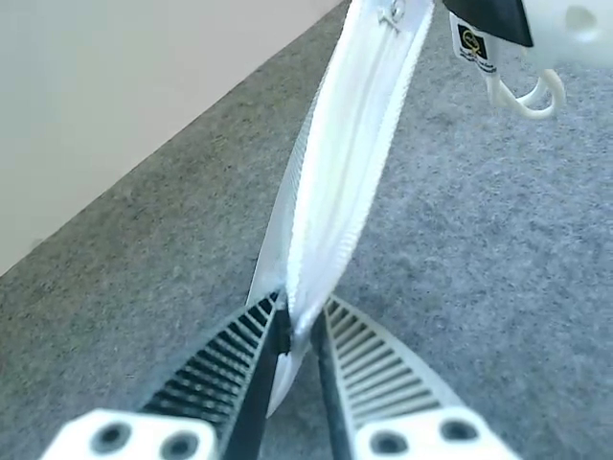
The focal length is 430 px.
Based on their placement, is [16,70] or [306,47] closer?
[16,70]

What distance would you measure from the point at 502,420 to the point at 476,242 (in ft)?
0.373

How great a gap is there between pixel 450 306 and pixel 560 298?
63 mm

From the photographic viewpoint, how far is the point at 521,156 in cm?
33.6

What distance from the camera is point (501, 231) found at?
29.7 centimetres

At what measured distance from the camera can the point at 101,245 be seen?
1.341 ft

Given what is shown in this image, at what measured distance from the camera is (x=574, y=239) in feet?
0.922

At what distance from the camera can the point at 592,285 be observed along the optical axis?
25.9cm

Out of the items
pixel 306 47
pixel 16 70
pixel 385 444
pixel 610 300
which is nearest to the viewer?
pixel 385 444

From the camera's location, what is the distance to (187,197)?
414 millimetres

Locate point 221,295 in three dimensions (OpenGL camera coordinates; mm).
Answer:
(-64, -51, -331)

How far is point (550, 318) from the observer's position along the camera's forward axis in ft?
0.832

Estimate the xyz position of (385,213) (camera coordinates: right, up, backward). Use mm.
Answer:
(62, 12, -333)

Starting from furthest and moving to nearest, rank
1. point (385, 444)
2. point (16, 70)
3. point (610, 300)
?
point (16, 70), point (610, 300), point (385, 444)

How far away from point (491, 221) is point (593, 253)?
0.063 meters

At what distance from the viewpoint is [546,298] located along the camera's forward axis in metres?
0.262

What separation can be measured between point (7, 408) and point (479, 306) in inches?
13.64

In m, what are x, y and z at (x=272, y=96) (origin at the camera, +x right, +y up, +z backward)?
(-0.037, 0.148, -0.486)

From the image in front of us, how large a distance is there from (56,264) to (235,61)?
11.42 inches

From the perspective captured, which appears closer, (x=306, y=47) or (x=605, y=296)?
(x=605, y=296)

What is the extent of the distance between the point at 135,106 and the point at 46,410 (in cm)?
28.3

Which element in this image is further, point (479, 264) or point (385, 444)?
point (479, 264)

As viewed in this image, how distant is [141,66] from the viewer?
1.393 ft
